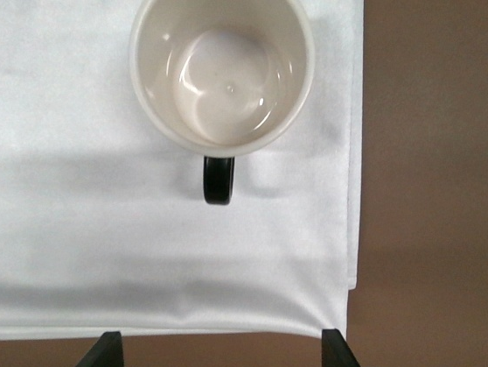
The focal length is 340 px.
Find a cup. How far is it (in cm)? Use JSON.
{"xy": [222, 67], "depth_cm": 25.0}
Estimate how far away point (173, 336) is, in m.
0.290
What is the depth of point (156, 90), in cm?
22.4
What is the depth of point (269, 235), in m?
0.268
